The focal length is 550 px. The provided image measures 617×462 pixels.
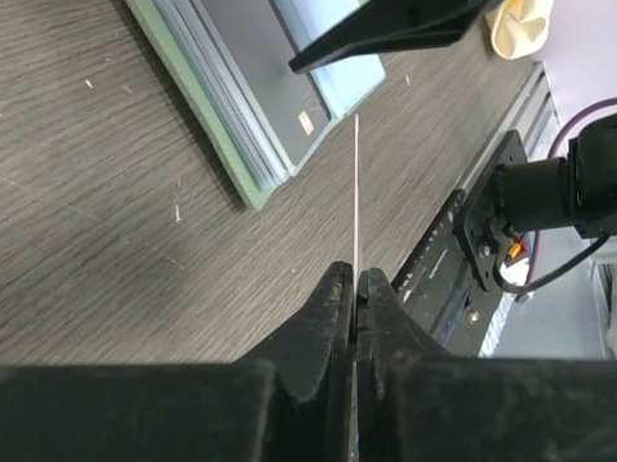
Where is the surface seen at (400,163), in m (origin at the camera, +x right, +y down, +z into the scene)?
(0.063, -0.046, 0.372)

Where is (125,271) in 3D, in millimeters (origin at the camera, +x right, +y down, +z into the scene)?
(-65, 14, 206)

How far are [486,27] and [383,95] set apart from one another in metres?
0.26

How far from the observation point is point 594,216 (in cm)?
41.1

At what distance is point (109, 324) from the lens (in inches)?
7.81

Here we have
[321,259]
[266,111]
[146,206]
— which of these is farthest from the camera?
[321,259]

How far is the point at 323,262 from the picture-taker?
0.965ft

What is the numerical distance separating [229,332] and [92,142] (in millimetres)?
94

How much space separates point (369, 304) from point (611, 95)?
28.11 inches

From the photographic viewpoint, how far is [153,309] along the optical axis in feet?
0.70

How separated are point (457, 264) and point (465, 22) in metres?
0.24

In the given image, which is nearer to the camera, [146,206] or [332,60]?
[146,206]

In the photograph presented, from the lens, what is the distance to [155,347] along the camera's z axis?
8.32 inches

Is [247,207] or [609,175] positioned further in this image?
[609,175]

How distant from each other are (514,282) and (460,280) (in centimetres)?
9.4

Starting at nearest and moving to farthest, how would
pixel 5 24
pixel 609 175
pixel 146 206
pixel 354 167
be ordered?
1. pixel 5 24
2. pixel 146 206
3. pixel 354 167
4. pixel 609 175

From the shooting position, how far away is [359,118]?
13.34 inches

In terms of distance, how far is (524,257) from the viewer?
1.693 feet

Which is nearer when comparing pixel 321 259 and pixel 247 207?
pixel 247 207

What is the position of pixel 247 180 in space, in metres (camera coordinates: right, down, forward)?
(-0.026, -0.022, 0.244)

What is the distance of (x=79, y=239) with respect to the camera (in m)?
0.19

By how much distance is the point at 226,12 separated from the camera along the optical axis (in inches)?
9.24

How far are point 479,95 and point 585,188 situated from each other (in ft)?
0.48
